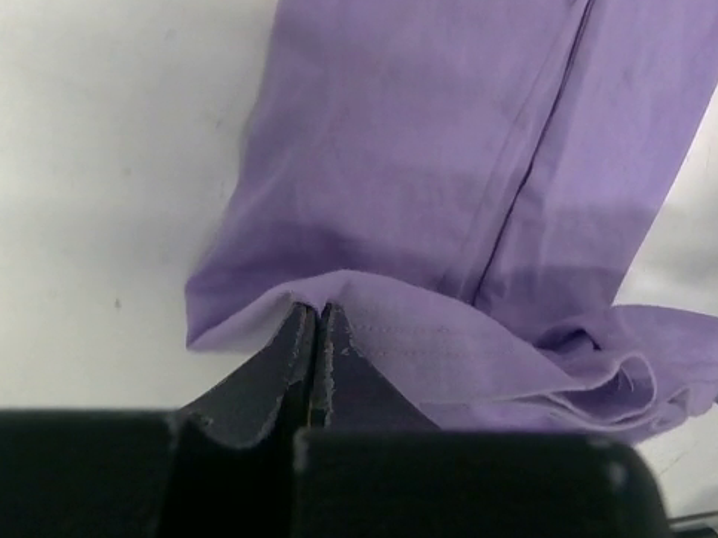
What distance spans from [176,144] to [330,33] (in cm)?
6.7

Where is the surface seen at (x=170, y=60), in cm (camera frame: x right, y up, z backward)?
(-6.2, 6.9, -18.7)

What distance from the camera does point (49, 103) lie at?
17.7 cm

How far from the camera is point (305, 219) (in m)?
0.226

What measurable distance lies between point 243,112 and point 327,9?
4.7 cm

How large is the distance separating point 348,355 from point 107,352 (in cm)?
15.2

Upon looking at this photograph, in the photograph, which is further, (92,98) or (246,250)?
(246,250)

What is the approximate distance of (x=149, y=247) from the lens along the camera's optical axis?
0.694 feet

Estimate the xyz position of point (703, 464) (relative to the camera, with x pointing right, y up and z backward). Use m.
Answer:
(0.300, -0.170, -0.515)

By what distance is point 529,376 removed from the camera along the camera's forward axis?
219 millimetres

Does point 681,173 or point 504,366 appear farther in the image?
point 681,173

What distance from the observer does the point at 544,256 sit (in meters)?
0.298

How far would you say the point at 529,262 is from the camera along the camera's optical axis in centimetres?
29.3

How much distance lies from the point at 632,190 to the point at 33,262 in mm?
289

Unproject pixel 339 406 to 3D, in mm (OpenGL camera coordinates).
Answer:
(-3, -19, -82)

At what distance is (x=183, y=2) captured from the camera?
181 millimetres

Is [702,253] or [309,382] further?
[702,253]

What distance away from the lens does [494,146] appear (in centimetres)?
25.1

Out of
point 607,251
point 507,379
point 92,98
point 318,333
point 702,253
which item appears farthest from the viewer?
point 702,253

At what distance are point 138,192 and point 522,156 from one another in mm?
164

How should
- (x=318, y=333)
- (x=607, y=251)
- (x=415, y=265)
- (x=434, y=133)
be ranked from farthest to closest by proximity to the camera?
(x=607, y=251) → (x=415, y=265) → (x=434, y=133) → (x=318, y=333)

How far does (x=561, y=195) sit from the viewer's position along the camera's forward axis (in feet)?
0.938

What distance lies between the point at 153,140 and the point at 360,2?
0.286 feet
